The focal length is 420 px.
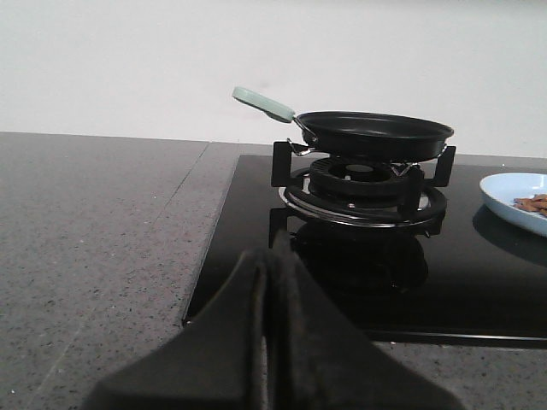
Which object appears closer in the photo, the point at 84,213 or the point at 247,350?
the point at 247,350

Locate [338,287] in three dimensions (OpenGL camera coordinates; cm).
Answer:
(4.6, -7.3, -30.1)

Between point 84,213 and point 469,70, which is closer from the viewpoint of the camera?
point 84,213

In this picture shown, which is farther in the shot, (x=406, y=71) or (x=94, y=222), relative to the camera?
(x=406, y=71)

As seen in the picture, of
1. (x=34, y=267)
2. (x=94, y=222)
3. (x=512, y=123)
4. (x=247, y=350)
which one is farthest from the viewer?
(x=512, y=123)

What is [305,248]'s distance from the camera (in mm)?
356

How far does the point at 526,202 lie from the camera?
472mm

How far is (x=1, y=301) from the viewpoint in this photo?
0.275 metres

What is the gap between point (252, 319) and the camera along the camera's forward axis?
0.275 ft

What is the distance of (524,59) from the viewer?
0.700 metres

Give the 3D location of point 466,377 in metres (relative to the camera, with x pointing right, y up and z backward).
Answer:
(0.104, -0.104, -0.230)

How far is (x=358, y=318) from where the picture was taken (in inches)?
10.55

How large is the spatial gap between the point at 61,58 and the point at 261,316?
2.410ft

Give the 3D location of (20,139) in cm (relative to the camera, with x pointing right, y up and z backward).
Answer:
(-41.8, 7.6, -69.5)

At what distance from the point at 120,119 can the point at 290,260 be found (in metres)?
0.689

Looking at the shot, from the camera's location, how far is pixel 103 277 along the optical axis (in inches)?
12.15

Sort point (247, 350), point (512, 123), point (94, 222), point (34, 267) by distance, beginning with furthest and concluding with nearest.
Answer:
1. point (512, 123)
2. point (94, 222)
3. point (34, 267)
4. point (247, 350)

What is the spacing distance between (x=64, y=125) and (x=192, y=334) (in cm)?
76.0

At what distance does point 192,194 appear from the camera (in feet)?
1.596

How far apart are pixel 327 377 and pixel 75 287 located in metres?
0.279

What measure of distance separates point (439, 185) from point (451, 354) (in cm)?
29.5

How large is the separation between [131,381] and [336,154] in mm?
370

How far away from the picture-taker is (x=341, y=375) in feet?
0.204
